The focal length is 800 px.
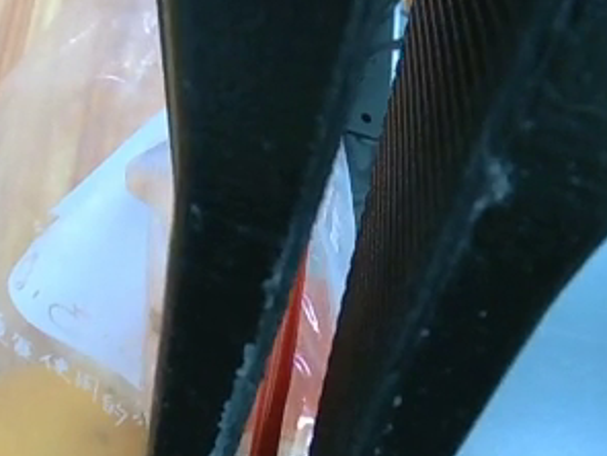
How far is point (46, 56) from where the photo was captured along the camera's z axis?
387 millimetres

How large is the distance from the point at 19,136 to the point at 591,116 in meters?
0.356

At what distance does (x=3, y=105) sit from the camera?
367 mm

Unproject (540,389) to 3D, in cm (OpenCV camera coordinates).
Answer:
(12.8, 8.7, 43.0)

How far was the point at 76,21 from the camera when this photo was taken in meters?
0.402

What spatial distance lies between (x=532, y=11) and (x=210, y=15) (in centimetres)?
1.5

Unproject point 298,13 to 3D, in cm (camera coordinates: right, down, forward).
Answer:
(0.0, -1.0, 4.0)

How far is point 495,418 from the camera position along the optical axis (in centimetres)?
41.1

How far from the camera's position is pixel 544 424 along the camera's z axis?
0.422 m

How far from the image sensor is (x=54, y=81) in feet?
1.257

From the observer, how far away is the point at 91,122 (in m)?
0.383

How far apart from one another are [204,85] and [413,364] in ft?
0.068

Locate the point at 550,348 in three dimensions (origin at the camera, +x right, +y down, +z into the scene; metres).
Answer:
(0.137, 0.067, 0.445)

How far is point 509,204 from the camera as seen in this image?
0.044m

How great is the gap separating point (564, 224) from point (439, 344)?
10 millimetres

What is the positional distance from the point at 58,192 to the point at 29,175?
0.014m

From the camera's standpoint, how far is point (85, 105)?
0.385m
